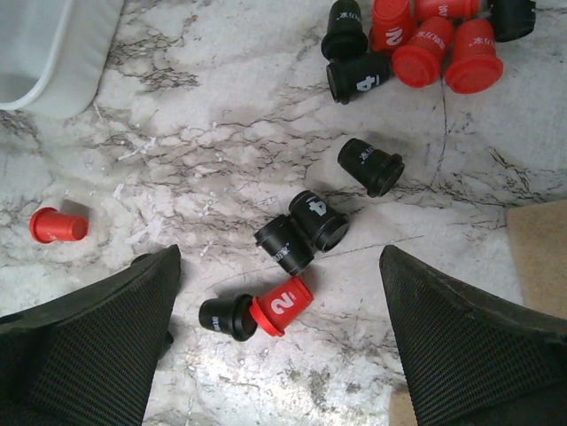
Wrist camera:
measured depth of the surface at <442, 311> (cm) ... 9.2
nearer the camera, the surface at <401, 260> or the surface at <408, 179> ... surface at <401, 260>
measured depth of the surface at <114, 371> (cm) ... 9.1
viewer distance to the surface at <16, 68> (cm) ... 40.0
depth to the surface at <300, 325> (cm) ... 28.3
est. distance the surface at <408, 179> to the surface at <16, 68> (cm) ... 45.2
